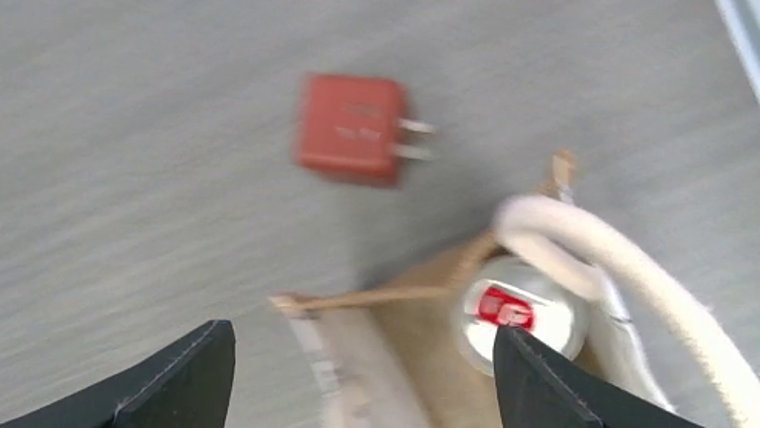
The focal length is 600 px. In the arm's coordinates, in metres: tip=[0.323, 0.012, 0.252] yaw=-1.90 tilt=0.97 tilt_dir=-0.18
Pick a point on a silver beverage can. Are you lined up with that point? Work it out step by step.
Silver beverage can: pixel (510, 293)
Where the gripper would land, going straight down: (448, 321)
Error right in the image ≈ 0.038 m
Error up in the image ≈ 0.014 m
Image right, in the arm's axes = (cos(yaw), sin(yaw)) = (cos(-1.90), sin(-1.90)) = (-0.323, -0.946)
Image up, in the arm's axes = (-sin(yaw), cos(yaw)) = (0.946, -0.323)
Move = error right · image right + error up · image up = 0.038 · (-0.323, -0.946) + 0.014 · (0.946, -0.323) = (0.001, -0.040) m
New position = tip + move = (0.323, 0.012) + (0.001, -0.040) = (0.324, -0.028) m
Length of the move = √(0.001² + (-0.040)²) = 0.040 m
Lined up (within 0.02 m)? 0.040 ≥ 0.02, so no
